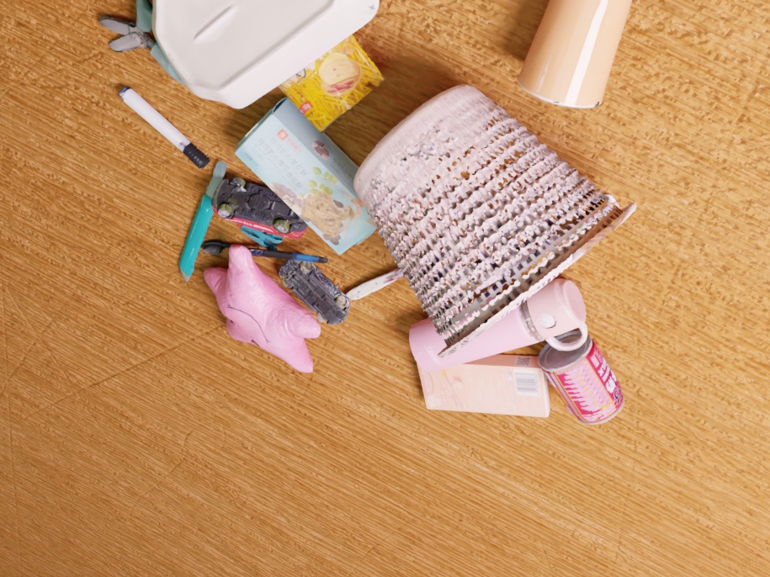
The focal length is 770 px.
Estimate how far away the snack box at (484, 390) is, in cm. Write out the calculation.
Edge pixels: (419, 379), (548, 387)
Physical size parallel to the image plane ≈ 16.3 cm
Size in pixels = √((548 − 419)² + (387 − 379)²) = 129 px
Distance = focal length × physical size / size in pixels = 770 × 16.3 / 129 = 97.3 cm
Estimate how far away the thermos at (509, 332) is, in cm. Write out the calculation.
Edge pixels: (411, 351), (582, 298)
Physical size parallel to the image plane ≈ 20.8 cm
Size in pixels = √((582 − 411)² + (351 − 298)²) = 179 px
Distance = focal length × physical size / size in pixels = 770 × 20.8 / 179 = 89.5 cm
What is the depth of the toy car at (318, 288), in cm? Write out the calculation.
Edge pixels: (285, 261), (345, 319)
Physical size parallel to the image plane ≈ 10.5 cm
Size in pixels = √((345 − 285)² + (319 − 261)²) = 83 px
Distance = focal length × physical size / size in pixels = 770 × 10.5 / 83 = 97.4 cm
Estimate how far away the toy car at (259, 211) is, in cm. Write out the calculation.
Edge pixels: (215, 194), (307, 225)
Physical size parallel to the image plane ≈ 11.6 cm
Size in pixels = √((307 − 215)² + (225 − 194)²) = 97 px
Distance = focal length × physical size / size in pixels = 770 × 11.6 / 97 = 92.1 cm
